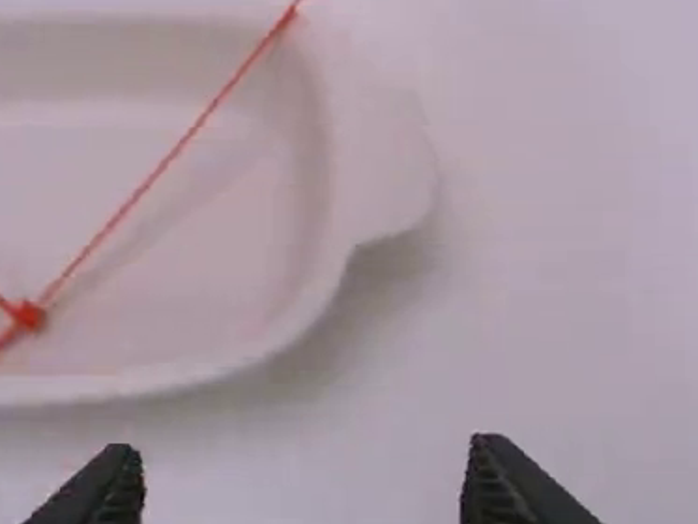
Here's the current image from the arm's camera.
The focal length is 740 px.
<question>camera to the surface at <695, 227> distance pls</question>
<answer>9.7 inches</answer>
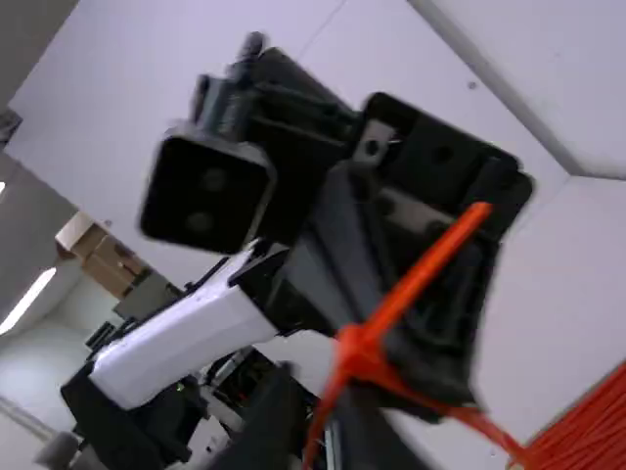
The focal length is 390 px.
<question>camera to the surface at <206, 304> distance pls</question>
<answer>11.1 inches</answer>
